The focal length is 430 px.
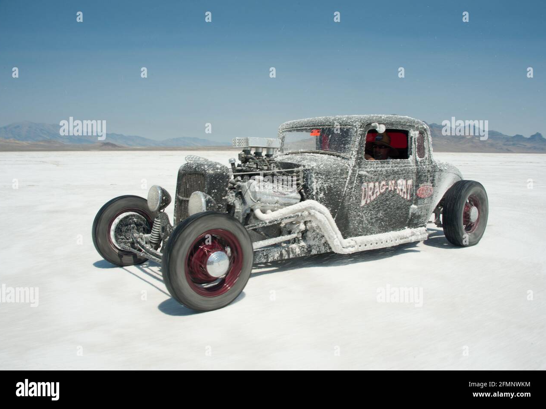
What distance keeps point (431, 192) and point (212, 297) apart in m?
3.64

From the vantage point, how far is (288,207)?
4.63 meters

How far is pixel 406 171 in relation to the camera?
18.1ft

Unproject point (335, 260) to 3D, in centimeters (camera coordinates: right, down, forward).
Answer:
(79, 71, 537)

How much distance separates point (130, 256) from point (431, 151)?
416cm

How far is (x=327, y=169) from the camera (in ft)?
16.0

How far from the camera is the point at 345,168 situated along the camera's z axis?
16.3ft

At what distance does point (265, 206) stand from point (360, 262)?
59.6 inches

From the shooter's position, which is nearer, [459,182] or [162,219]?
[162,219]

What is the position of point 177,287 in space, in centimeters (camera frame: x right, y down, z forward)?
(-77, 67, 344)

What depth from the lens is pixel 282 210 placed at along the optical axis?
460cm

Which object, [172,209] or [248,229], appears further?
[172,209]

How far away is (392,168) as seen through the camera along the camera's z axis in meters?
5.35

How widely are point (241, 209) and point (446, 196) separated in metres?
3.31

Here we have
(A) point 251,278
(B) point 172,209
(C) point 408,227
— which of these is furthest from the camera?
(B) point 172,209

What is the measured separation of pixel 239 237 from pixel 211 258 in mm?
320

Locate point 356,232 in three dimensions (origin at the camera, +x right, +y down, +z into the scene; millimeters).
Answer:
(1016, 344, 5164)

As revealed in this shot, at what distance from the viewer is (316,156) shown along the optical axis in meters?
5.30

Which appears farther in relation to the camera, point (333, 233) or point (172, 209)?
point (172, 209)

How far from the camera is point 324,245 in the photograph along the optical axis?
499 cm

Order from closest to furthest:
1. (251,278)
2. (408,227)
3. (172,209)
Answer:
(251,278), (408,227), (172,209)

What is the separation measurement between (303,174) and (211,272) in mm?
1786

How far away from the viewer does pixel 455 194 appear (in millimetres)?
6061
